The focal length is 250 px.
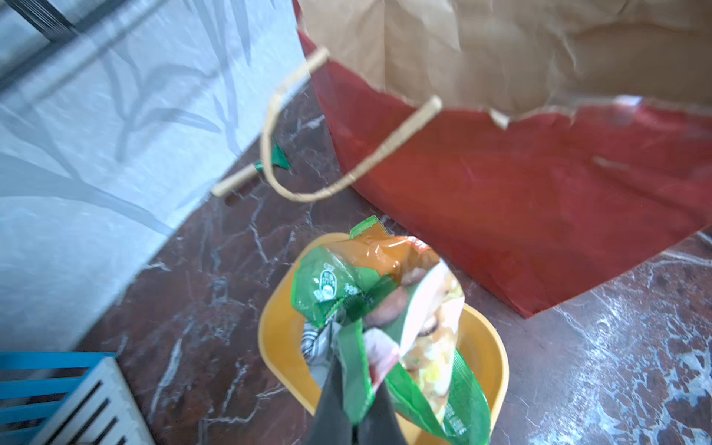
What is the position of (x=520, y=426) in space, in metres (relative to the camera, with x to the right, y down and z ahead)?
(0.167, 0.194, 0.251)

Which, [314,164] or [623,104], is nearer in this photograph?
[623,104]

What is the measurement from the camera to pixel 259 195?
462 mm

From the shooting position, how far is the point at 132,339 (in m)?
0.396

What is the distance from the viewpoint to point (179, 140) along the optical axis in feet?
1.484

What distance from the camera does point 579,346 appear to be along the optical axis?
26.6 centimetres

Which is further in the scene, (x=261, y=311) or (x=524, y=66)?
(x=261, y=311)

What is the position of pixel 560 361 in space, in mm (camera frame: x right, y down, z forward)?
(220, 140, 265)

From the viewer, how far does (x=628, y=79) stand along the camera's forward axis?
194mm

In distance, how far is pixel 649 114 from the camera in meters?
0.088

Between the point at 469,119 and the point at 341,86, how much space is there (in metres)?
0.086

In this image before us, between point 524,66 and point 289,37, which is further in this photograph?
point 289,37

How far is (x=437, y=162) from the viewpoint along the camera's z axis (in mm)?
178

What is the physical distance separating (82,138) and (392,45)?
44.7 cm

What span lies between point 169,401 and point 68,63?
0.437 metres

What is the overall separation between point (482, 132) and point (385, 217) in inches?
10.28

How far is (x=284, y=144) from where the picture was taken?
1.651 ft

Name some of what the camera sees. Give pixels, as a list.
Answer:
- yellow tray (281, 335)
